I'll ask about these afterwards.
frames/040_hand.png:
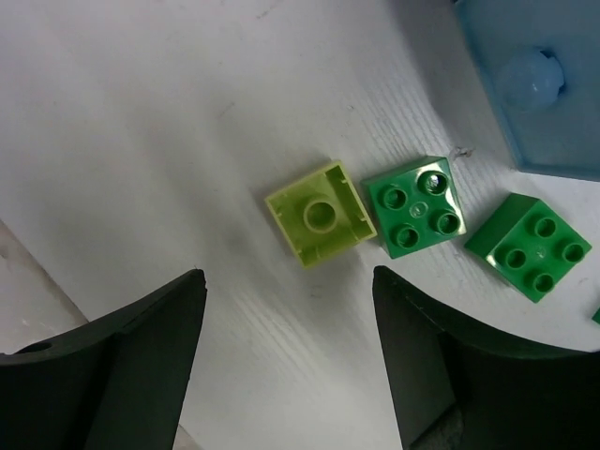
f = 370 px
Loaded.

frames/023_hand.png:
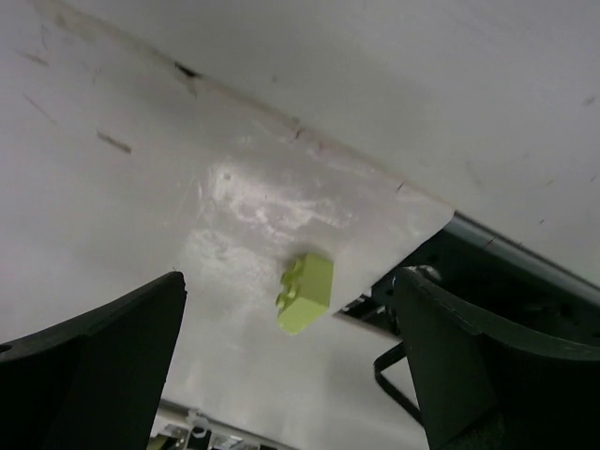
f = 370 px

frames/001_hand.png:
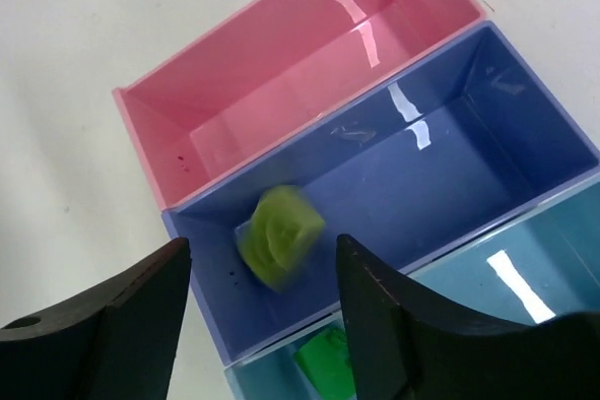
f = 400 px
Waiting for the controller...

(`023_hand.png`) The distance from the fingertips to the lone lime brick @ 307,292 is 74 millimetres.
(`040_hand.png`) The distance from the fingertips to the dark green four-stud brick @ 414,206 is 56 millimetres.
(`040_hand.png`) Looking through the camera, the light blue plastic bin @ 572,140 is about 118 millimetres away.
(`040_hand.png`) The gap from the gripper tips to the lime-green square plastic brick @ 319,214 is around 28 millimetres.
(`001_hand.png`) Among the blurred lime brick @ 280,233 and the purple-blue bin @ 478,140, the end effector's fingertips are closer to the blurred lime brick.
